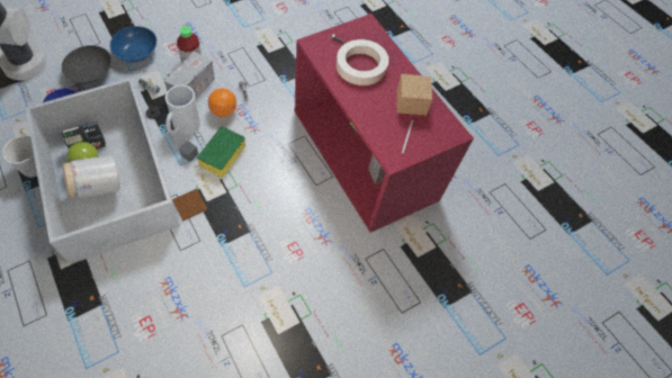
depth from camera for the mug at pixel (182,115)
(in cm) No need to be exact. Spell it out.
One hundred twenty-seven centimetres.
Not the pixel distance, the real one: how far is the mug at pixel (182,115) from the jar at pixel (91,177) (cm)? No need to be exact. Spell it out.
Twenty-seven centimetres.
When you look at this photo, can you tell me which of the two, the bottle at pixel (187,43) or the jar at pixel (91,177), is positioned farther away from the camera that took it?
The bottle.
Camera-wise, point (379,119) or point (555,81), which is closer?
Point (379,119).
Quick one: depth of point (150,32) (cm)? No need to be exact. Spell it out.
One hundred forty-six centimetres.
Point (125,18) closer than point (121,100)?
No.
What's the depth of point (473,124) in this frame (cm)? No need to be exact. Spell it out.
One hundred forty-four centimetres.
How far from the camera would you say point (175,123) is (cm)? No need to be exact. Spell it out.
One hundred thirty-one centimetres.
